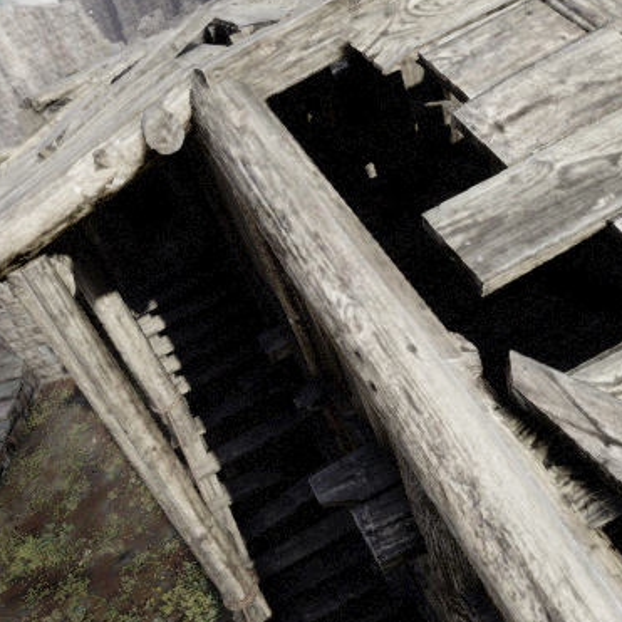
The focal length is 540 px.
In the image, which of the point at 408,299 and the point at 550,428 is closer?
the point at 550,428

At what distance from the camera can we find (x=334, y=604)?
7531 millimetres

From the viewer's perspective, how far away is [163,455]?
5.56 meters

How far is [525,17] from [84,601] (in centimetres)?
1398

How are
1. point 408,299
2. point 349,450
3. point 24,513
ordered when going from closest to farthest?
point 408,299 < point 349,450 < point 24,513

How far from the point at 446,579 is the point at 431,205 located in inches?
191

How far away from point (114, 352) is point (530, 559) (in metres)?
18.0

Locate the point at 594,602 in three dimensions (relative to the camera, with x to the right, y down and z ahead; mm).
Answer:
(1073, 1122, 2234)

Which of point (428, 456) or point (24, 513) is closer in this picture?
point (428, 456)

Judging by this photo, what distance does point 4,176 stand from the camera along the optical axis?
5.61 metres

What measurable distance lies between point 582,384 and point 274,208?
196cm

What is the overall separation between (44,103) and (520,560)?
8.10 meters

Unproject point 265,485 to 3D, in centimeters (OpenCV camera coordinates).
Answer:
(-73, 264, 818)

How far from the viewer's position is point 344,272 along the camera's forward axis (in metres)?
3.08

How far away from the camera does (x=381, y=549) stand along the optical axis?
151 inches

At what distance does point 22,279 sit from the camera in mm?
4230

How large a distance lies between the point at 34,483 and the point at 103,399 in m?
14.2

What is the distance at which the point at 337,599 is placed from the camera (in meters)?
7.57

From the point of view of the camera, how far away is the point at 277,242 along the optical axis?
11.3 ft

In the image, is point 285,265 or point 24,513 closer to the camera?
point 285,265

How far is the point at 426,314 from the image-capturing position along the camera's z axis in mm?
2967

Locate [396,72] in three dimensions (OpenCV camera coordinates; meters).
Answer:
(1.05, -3.05, 6.95)

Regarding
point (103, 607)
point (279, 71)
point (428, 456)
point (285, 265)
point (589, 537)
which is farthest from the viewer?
point (103, 607)
